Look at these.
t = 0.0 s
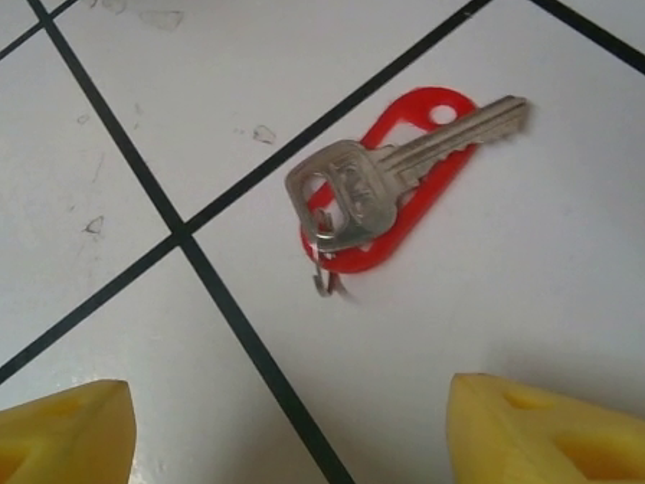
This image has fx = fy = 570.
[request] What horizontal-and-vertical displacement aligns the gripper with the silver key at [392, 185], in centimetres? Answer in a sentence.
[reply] Lining up the fingers on the silver key at [392, 185] means moving them 2.2 cm to the right and 2.1 cm up.
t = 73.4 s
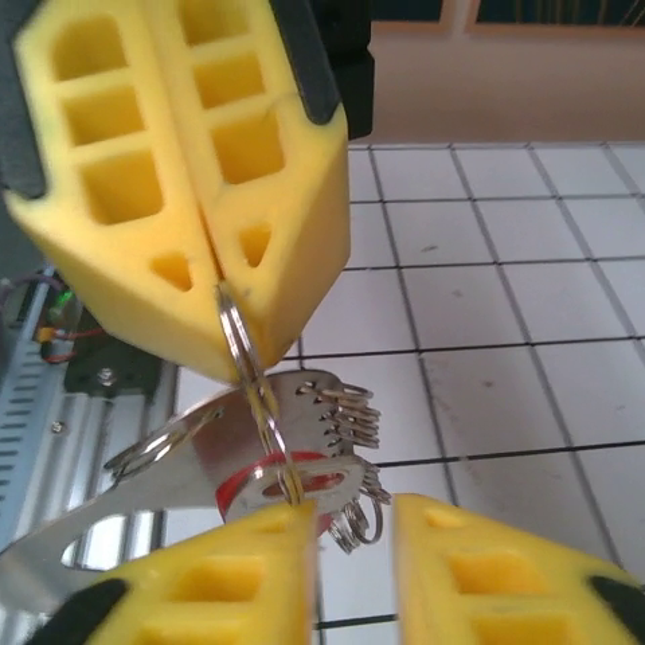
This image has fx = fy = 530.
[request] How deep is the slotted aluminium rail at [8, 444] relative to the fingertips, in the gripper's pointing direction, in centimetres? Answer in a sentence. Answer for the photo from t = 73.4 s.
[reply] The forward offset of the slotted aluminium rail at [8, 444] from the gripper's fingertips along the gripper's pointing direction is 23.5 cm.
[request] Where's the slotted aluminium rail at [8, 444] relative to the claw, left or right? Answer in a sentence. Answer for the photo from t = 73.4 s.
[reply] In the photo, the slotted aluminium rail at [8, 444] is found to the left of the gripper.
